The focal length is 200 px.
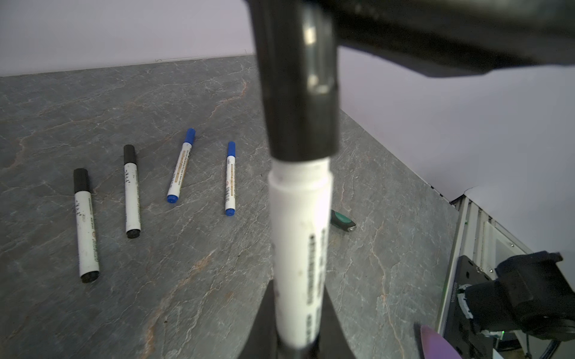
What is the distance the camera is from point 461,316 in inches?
12.97

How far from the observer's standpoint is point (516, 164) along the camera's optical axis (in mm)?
480

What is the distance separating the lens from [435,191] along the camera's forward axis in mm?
559

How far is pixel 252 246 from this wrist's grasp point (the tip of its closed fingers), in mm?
205

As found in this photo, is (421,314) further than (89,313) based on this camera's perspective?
Yes

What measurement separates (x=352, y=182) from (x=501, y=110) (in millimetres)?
380

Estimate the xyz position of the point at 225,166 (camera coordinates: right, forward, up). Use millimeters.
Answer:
(-113, 351, 16)

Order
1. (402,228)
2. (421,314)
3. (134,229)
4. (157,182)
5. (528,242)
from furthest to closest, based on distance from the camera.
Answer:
(528,242)
(402,228)
(421,314)
(157,182)
(134,229)

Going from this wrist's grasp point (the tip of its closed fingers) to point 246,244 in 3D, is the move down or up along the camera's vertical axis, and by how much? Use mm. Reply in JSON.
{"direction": "down", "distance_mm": 39}

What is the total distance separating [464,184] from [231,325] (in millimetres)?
652

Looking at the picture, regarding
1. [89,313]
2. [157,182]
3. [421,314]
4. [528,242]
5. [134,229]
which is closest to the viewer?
[89,313]

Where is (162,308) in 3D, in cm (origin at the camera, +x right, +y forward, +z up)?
(-13.9, 21.7, -13.3)

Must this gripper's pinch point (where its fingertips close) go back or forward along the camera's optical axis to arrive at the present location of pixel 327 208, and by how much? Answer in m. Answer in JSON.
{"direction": "back", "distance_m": 0.049}

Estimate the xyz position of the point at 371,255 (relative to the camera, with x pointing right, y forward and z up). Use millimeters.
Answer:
(137, 345, -127)

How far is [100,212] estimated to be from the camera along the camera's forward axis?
0.817ft

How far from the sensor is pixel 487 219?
536 millimetres

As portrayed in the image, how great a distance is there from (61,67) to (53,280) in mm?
361

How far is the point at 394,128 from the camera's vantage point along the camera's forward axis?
60.1 cm

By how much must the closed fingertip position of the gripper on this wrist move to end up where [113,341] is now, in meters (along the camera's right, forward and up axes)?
(-0.169, 0.098, -0.096)

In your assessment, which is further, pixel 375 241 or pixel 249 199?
pixel 375 241

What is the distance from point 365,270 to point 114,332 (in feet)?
1.04

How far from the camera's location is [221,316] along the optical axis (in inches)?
9.06

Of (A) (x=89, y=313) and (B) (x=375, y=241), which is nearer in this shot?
(A) (x=89, y=313)

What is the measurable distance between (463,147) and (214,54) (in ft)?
2.31

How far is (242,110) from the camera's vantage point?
1.485 ft

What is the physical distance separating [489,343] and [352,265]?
24.1cm

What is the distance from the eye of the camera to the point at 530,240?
51.8 cm
